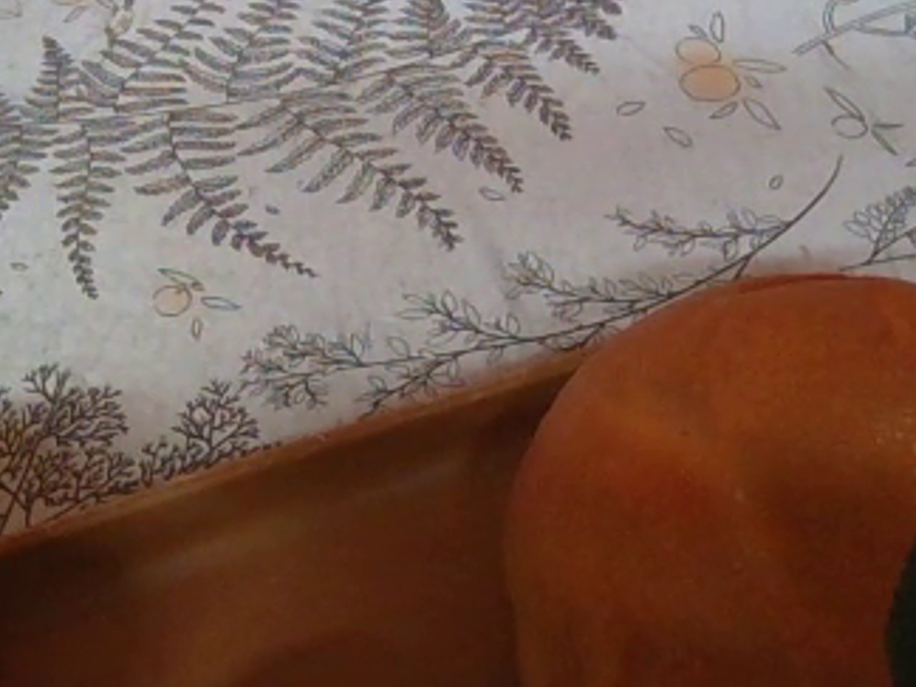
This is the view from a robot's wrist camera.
Does the round bun at 736,473 lie on the left-hand or right-hand side of the gripper? -> right
Would a 3 inches advance of the TCP along its approach vector fall short of the round bun at 736,473? Return a boolean. -> false
